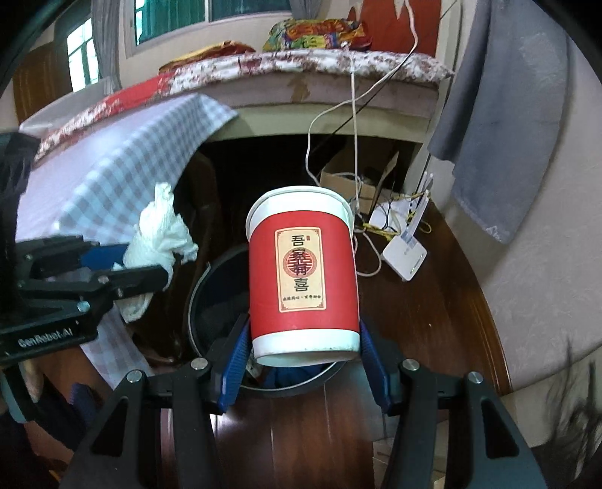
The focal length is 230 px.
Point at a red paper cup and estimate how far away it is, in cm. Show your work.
Position in the image: (300, 230)
Opposite edges: (249, 278), (355, 273)
Size in the image = sqrt((355 - 249)^2 + (278 - 273)^2) = 106 px
Actual size: about 5.0 cm
Distance = focal length * actual size / size in the image = 230 * 5.0 / 106 = 10.8 cm
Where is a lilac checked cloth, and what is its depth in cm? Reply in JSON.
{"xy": [168, 129], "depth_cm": 32.2}
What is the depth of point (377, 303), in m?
0.570
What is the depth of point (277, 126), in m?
0.592
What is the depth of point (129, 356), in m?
0.209
